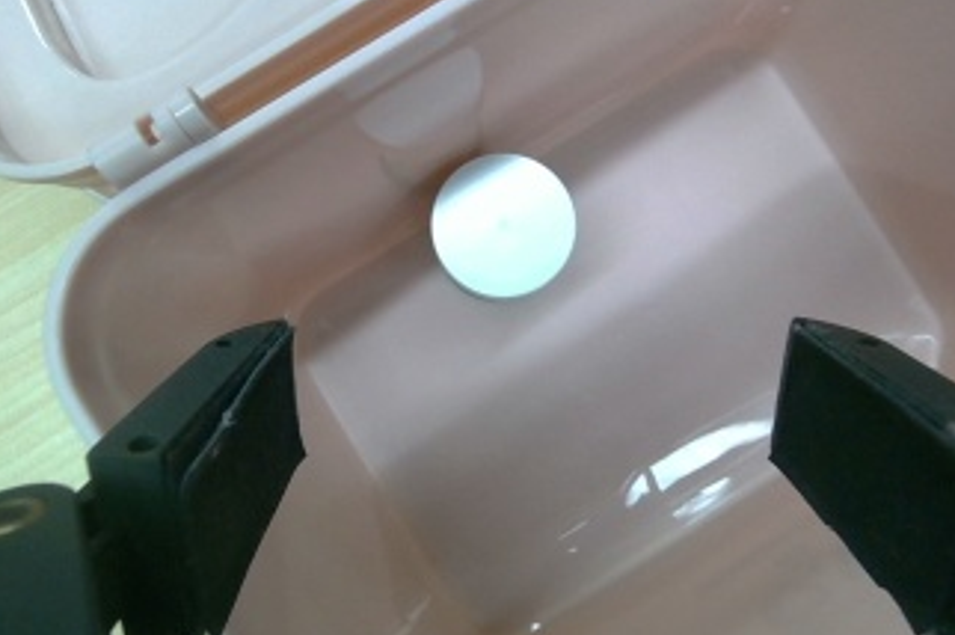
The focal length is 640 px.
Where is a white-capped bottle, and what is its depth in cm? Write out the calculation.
Position in the image: (505, 226)
Edges: (453, 175), (553, 276)
Span in pixels = √((553 − 453)² + (276 − 175)²) = 142 px
Actual span ≈ 4.0 cm
Distance = focal length × actual span ÷ span in pixels = 640 × 4.0 ÷ 142 = 18.0 cm
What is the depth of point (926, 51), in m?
0.188
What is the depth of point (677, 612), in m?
0.227
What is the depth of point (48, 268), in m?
0.227
